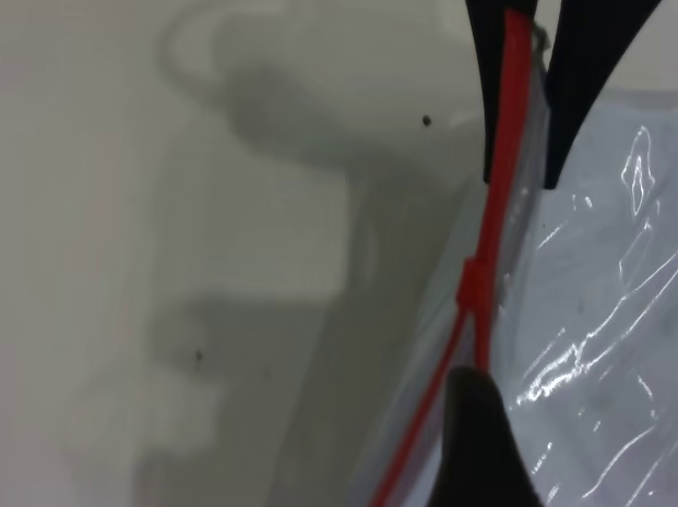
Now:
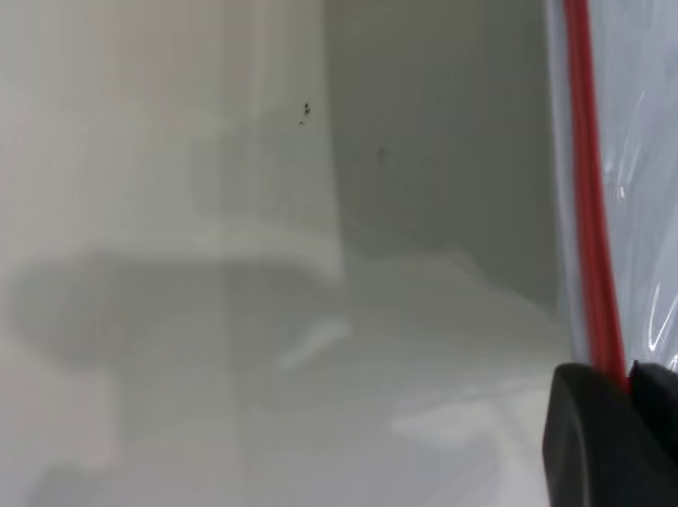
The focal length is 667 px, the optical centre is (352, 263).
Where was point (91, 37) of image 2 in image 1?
[26, 339]
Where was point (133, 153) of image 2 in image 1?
[75, 421]
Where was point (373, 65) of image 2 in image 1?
[257, 297]
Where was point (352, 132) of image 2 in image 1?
[249, 355]
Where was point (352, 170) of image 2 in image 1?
[254, 387]
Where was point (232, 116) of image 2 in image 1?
[147, 369]
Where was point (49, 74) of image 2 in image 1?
[0, 377]
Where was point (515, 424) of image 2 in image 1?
out of view
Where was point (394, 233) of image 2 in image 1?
[301, 430]
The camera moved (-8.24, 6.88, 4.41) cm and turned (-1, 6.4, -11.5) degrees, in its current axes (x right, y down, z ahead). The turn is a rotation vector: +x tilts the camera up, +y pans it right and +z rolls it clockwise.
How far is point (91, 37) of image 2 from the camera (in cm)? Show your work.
In image 1: (26, 339)
Lens distortion: small
With the camera's turn undone = (26, 339) rotated by (1, -6.4, 11.5) degrees = (-79, 253)
Parallax in y = 253 - 37 = 216 px
Pixels from centre = 253 - 263 = -10 px
Depth = (focal length × move down - pixels from centre × move ahead) / parallax = (667 × 6.88 - (-10) × 4.41) / 216 = (4588.96 - (-44.1)) / 216 = 4633.06 / 216 = 21.4 cm
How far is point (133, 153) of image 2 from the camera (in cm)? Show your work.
In image 1: (75, 421)
Lens distortion: small
With the camera's turn undone = (75, 421) rotated by (1, -6.4, 11.5) degrees = (-42, 348)
Parallax in y = 348 - 153 = 195 px
Pixels from centre = 348 - 263 = 85 px
Depth = (focal length × move down - pixels from centre × move ahead) / parallax = (667 × 6.88 - 85 × 4.41) / 195 = (4588.96 - 374.85) / 195 = 4214.11 / 195 = 21.6 cm
